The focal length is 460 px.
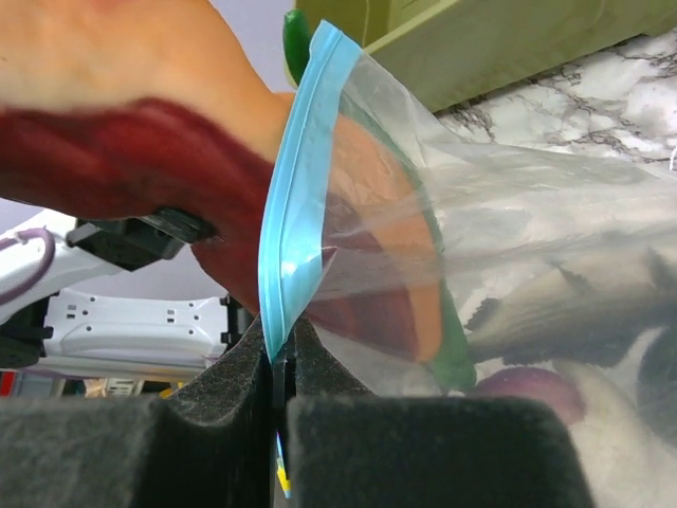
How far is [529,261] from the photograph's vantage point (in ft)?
1.13

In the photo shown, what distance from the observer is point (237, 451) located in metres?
0.05

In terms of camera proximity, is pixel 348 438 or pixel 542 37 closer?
pixel 348 438

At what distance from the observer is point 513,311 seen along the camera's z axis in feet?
1.15

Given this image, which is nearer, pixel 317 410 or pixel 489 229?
pixel 317 410

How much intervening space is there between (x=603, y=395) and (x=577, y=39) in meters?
0.28

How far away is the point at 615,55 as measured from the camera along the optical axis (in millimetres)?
407

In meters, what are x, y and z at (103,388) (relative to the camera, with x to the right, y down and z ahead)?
(-0.992, 0.568, 1.849)

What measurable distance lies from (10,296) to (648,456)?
50.0 centimetres

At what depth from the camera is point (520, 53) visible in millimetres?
401

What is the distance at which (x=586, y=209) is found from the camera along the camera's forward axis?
0.34 m

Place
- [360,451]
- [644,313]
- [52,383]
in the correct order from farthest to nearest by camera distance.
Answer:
[52,383] → [644,313] → [360,451]

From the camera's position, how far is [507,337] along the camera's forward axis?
0.35 metres

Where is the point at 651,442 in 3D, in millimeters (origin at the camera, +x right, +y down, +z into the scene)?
(209, 127, 320)

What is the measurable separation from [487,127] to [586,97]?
0.10 metres

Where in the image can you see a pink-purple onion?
(529,388)

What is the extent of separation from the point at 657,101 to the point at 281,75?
54.1cm

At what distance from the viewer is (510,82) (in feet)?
1.48
